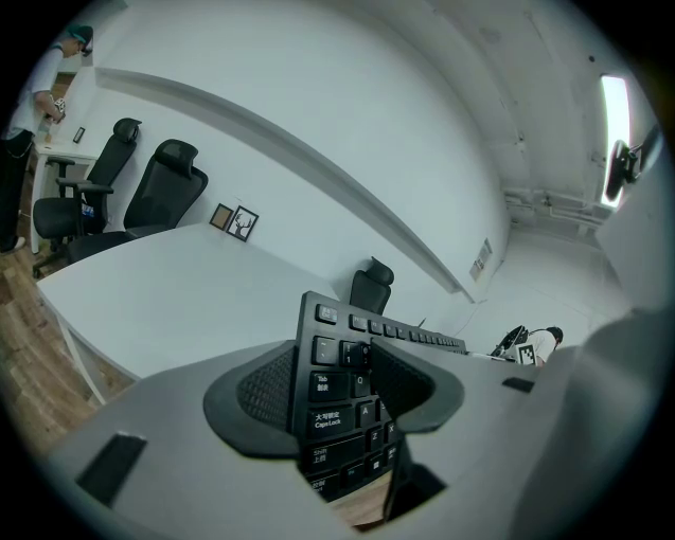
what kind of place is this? It looks like an office-type room with white walls and a wood-look floor.
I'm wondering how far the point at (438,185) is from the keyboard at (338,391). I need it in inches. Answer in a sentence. The keyboard at (338,391) and the point at (438,185) are 47 inches apart.
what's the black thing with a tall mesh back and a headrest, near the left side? That's an office chair.
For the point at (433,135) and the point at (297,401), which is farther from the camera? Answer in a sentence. Seen from the camera, of the point at (433,135) and the point at (297,401) the further one is the point at (433,135).
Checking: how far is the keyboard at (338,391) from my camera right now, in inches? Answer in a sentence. The keyboard at (338,391) is at a depth of 3 inches.
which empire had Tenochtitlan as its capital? The Aztec Empire
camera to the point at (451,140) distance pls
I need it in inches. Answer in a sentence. Measured from the camera, the point at (451,140) is 30 inches away.
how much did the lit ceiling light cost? Can't tell from a photo.
